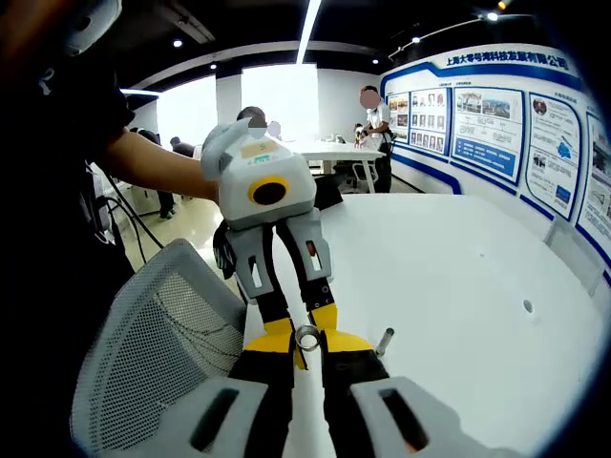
**What's the depth of pixel (410,94) in this frame? Answer in feet. Digits only.**
8.7

**Tell me how far into the scene pixel (175,306) sits, measured from the camera. Answer in feet. Digits only.**
0.7

**How far away from the viewer does pixel (311,135) sit? Answer in feet. Digits only.**
13.3

